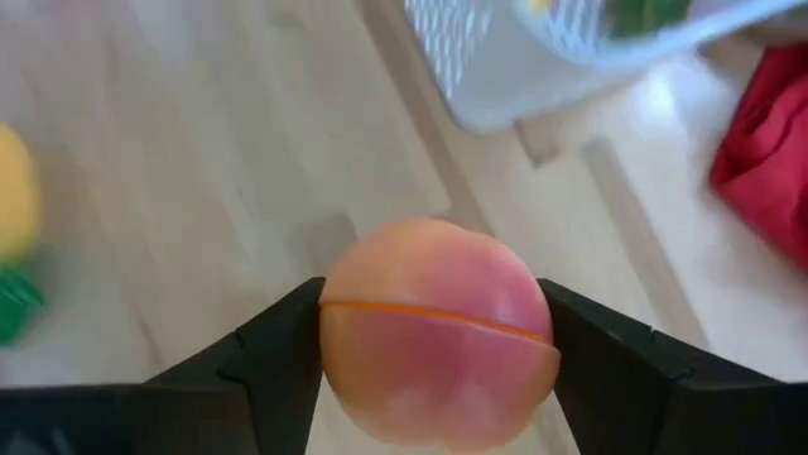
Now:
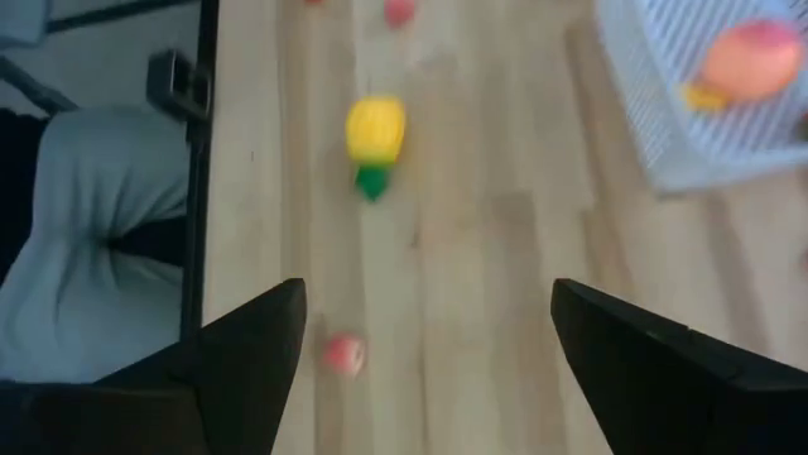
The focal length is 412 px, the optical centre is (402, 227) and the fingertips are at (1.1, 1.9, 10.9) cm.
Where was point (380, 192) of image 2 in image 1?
[25, 322]
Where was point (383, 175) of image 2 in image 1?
[15, 287]
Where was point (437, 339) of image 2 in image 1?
out of view
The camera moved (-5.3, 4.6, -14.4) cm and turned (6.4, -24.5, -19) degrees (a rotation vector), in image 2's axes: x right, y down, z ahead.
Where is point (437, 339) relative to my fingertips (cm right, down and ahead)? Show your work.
Same point in image 1: out of view, so can't triangulate
Depth by eye ~ 29.8 cm
Right of the camera = (x - centre x) * depth / focal length = (437 - 402) * 29.8 / 412 = 2.5 cm
Down from the camera = (y - centre y) * depth / focal length = (339 - 227) * 29.8 / 412 = 8.1 cm
Offset = (right, down, depth) - fingertips = (2.5, 8.1, 29.8) - (1.1, 1.9, 10.9) = (1.4, 6.2, 18.9) cm
Would closing now pinch that exact spot? no
